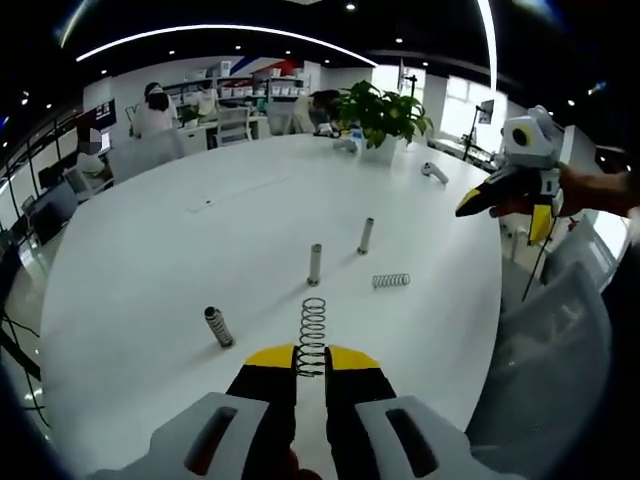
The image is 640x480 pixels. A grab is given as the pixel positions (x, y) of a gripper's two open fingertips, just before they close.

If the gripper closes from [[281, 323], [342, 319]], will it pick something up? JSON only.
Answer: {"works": true}

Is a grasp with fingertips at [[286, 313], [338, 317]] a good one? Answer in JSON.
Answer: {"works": true}

